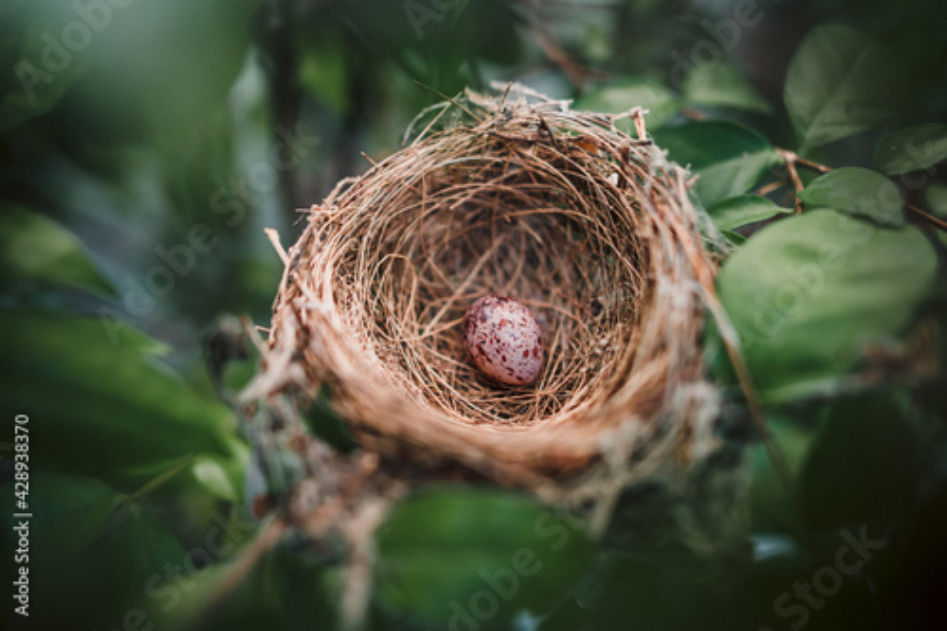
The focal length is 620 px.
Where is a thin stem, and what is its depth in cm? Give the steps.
Pixel: (794, 175)
Edge pixels: (786, 150), (802, 211)
Size in pixels = √((802 - 786)² + (211 - 150)²) = 63 px
Physical size ≈ 1.4 cm
Distance from the camera = focal length · physical size / size in pixels = 620 · 1.4 / 63 = 13.8 cm
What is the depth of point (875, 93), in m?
0.143
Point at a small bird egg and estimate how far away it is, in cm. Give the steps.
Pixel: (504, 340)
Edge pixels: (478, 300), (531, 381)
Size in pixels = √((531 - 478)² + (381 - 300)²) = 97 px
Physical size ≈ 2.5 cm
Distance from the camera = focal length · physical size / size in pixels = 620 · 2.5 / 97 = 16.0 cm
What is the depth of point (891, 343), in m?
0.107
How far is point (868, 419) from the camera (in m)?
0.109
